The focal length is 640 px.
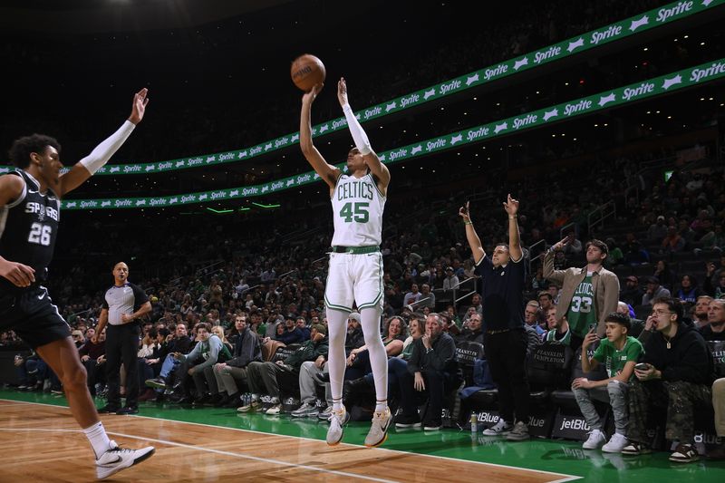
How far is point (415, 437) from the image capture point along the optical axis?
638 cm

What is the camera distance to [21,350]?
15641 mm

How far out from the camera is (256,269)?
2588 centimetres

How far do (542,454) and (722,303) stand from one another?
2218mm

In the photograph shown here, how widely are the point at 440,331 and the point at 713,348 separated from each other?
272cm

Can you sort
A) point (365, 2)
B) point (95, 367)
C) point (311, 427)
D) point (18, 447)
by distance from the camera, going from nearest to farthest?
point (18, 447)
point (311, 427)
point (95, 367)
point (365, 2)

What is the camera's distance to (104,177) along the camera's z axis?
1358 inches

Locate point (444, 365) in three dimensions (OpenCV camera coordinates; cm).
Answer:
(91, 137, 710)

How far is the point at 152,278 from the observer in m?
31.3

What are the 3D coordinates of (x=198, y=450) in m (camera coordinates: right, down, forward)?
(-1.34, 1.72, 5.28)

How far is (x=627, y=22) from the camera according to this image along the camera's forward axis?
1772 cm

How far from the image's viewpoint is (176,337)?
1128cm

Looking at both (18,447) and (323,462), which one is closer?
(323,462)

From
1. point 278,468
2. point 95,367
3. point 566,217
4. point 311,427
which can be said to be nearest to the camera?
point 278,468

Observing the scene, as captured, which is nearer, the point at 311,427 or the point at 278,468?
the point at 278,468

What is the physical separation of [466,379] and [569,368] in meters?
1.42

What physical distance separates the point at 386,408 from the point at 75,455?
2.49 meters

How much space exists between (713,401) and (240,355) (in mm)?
6475

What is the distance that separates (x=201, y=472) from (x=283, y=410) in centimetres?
449

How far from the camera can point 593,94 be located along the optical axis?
20.5m

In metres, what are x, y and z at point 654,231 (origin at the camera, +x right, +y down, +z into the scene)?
(6.18, -0.21, 13.59)

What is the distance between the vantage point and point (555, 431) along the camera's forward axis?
20.6 ft

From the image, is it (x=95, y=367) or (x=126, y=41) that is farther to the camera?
(x=126, y=41)
